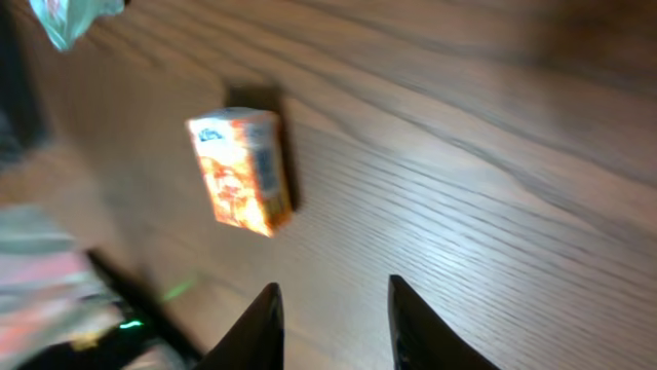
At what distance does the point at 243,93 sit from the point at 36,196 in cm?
78.0

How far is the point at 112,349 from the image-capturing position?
0.473 metres

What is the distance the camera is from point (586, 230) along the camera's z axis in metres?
0.124

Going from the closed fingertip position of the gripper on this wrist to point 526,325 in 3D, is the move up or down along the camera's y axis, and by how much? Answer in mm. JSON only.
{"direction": "down", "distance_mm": 31}

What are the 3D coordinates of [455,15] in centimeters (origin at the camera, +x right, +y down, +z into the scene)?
(4.8, -6.2, 12.2)

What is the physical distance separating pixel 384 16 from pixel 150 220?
0.346m

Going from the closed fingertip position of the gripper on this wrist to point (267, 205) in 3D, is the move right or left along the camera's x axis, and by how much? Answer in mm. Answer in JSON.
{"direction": "left", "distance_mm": 35}

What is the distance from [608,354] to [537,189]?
0.077 metres

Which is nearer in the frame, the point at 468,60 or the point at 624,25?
the point at 624,25

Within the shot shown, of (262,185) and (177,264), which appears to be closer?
(262,185)

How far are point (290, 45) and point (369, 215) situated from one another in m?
0.099

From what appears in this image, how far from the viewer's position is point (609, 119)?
10.8 cm

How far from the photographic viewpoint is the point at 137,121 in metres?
0.304

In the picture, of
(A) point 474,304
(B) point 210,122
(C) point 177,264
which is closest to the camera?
(A) point 474,304

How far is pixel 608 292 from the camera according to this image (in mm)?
128

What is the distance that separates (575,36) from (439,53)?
0.043m

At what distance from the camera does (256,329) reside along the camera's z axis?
0.068m

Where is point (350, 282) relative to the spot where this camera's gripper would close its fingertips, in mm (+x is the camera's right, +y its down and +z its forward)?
(16, 28, 120)

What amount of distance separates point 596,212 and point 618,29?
2.40 inches

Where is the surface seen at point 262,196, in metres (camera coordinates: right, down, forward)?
(-0.037, 0.008, 0.195)

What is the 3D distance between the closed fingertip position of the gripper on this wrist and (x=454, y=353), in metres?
0.045

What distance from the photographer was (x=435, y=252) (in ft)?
0.549

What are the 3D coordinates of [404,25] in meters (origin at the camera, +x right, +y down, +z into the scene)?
(0.032, -0.064, 0.134)

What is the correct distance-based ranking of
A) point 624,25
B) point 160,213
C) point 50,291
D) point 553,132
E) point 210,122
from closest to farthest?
point 624,25 → point 553,132 → point 210,122 → point 160,213 → point 50,291

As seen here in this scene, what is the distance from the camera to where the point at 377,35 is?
0.466 feet

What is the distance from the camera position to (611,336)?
133mm

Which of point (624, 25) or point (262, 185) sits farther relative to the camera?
point (262, 185)
